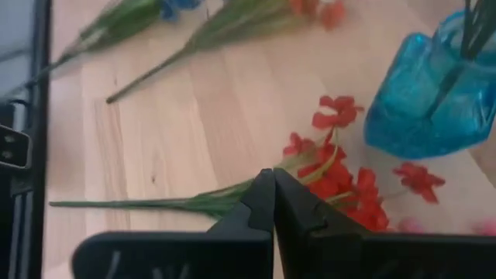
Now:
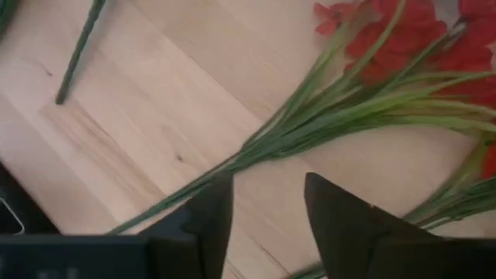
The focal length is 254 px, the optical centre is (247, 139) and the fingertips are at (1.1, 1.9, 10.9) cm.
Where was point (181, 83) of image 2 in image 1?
[186, 134]
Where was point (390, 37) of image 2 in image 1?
[321, 178]
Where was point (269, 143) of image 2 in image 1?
[212, 203]
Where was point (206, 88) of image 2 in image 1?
[198, 146]
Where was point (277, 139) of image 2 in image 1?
[219, 204]
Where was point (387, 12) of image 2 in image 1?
[324, 159]
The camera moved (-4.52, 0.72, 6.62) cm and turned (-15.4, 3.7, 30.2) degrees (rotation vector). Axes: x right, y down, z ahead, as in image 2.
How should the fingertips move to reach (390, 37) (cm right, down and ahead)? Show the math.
In image 1: (321, 178)
Lens distortion: small
With the camera's turn undone = (321, 178) rotated by (15.4, -3.7, -30.2) degrees = (297, 74)
Parallax in x = 297 - 390 = -93 px
Pixels from centre = 297 - 247 = 50 px
Depth = (focal length × move right - pixels from centre × move ahead) / parallax = (254 × (-4.52) - 50 × 6.62) / (-93) = (-1148.08 - 331) / (-93) = -1479.08 / (-93) = 15.9 cm
Right of the camera ≈ 9.1 cm
Down from the camera ≈ -6.5 cm
Offset = (right, down, depth) - fingertips = (9.1, -6.5, 15.9) - (1.1, 1.9, 10.9) = (8.0, -8.4, 5.0) cm
Between the fingers? no
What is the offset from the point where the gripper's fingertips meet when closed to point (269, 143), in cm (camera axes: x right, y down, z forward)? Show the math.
In image 1: (212, 203)
Lens distortion: small
With the camera's turn undone = (212, 203) rotated by (15.4, -3.7, -30.2) degrees = (216, 149)
Parallax in x = 216 - 269 = -53 px
Pixels from centre = 216 - 247 = -31 px
Depth = (focal length × move right - pixels from centre × move ahead) / parallax = (254 × (-4.52) - (-31) × 6.62) / (-53) = (-1148.08 - (-205.22)) / (-53) = -942.86 / (-53) = 17.8 cm
Right of the camera = (x - centre x) × depth / focal length = (269 - 247) × 17.8 / 254 = 1.5 cm
Down from the camera = (y - centre y) × depth / focal length = (143 - 139) × 17.8 / 254 = 0.3 cm
Offset = (right, down, depth) - fingertips = (1.5, 0.3, 17.8) - (1.1, 1.9, 10.9) = (0.4, -1.6, 6.9) cm
Between the fingers? no
